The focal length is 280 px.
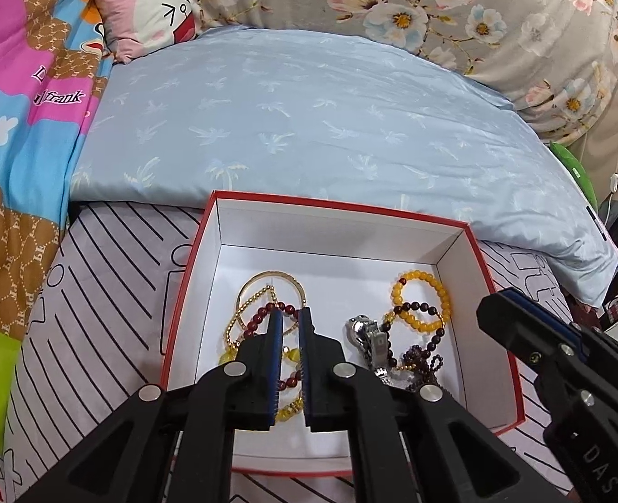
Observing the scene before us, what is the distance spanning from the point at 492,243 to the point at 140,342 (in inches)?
16.14

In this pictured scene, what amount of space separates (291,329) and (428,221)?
0.146m

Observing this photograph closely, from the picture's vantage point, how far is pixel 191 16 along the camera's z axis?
0.576 meters

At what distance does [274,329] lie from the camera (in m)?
0.103

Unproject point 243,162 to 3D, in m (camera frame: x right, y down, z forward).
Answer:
(-0.066, -0.091, 0.269)

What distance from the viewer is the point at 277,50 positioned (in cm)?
57.5

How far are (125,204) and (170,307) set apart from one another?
0.139m

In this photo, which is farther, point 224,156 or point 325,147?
point 325,147

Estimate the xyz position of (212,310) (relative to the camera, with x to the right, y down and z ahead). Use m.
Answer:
(-0.076, 0.047, 0.209)

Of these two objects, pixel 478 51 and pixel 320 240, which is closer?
pixel 320 240

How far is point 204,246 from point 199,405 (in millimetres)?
141

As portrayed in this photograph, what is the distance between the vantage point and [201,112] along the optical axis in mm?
320

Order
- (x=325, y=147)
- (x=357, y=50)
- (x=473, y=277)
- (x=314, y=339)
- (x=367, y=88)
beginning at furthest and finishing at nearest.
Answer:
(x=357, y=50), (x=367, y=88), (x=325, y=147), (x=473, y=277), (x=314, y=339)

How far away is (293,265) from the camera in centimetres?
24.7

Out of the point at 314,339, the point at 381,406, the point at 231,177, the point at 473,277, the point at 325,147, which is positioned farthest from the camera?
the point at 325,147

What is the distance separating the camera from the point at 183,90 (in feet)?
1.172

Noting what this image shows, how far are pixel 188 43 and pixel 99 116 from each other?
1.532ft

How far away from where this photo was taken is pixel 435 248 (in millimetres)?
256

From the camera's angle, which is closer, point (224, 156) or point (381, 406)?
point (381, 406)

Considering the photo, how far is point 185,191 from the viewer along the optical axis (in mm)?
241

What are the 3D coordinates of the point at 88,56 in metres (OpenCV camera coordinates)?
(-0.404, -0.364, 0.298)

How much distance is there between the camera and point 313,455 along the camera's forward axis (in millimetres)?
156

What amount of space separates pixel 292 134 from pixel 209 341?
24.9cm
